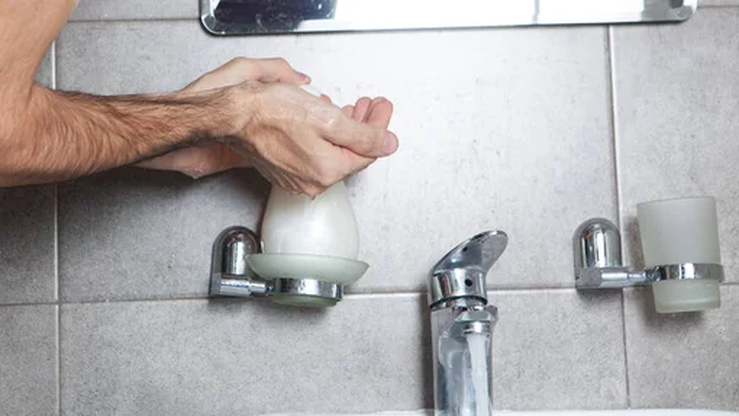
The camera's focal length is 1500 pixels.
Query: Give me the longest visible dimension of the chrome tumbler holder. Answer in m.
Result: My estimate is 0.13 m.
